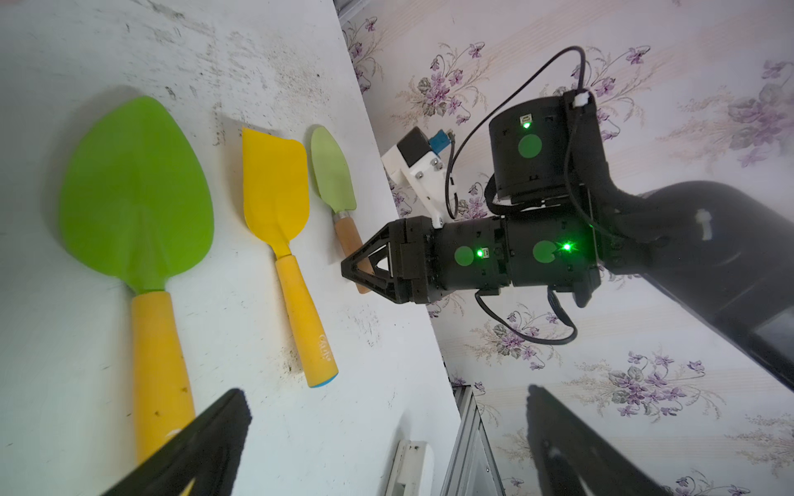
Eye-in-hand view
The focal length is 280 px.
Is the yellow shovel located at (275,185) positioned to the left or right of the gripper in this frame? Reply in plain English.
To grasp the yellow shovel located at (275,185), the jaws have to slide left.
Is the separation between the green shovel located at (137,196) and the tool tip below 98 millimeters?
no
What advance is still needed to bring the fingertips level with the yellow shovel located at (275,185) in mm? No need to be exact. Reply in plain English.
The forward offset of the yellow shovel located at (275,185) from the gripper's fingertips along the gripper's pointing direction is 174 millimeters.
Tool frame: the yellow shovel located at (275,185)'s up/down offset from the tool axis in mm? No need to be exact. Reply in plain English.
The up/down move of the end effector in its own frame that lines it up with the yellow shovel located at (275,185) is 22 millimeters up.
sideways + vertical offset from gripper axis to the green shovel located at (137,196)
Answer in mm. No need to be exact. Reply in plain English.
The sideways and vertical offset from the gripper's axis to the green shovel located at (137,196) is 150 millimeters left and 38 millimeters up.
